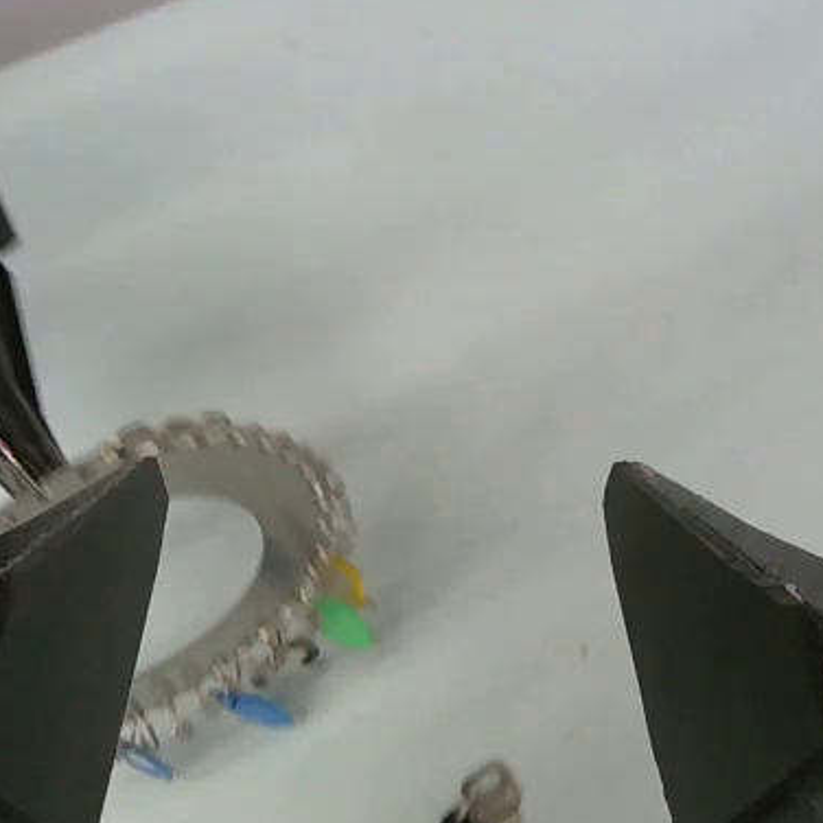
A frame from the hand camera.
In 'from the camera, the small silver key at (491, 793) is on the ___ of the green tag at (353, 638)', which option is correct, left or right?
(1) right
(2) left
1
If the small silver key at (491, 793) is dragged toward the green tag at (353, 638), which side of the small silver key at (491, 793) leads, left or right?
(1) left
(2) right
1
